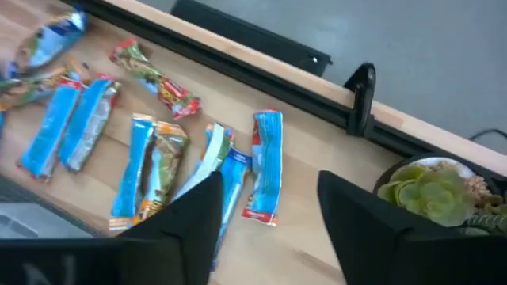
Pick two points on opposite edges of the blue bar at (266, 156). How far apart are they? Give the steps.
Real size ≈ 12.0 cm
Edges: (259, 221), (272, 110)
Apparent size = √((272 - 259)² + (221 - 110)²) = 112 px
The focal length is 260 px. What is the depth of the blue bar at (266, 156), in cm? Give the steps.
Depth = focal length × real size / apparent size = 260 × 12.0 / 112 = 27.9 cm
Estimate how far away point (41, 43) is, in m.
0.320
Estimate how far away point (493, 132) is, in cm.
100.6
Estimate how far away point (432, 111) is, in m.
1.043
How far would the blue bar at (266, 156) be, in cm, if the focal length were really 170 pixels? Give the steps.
Depth = focal length × real size / apparent size = 170 × 12.0 / 112 = 18.2 cm
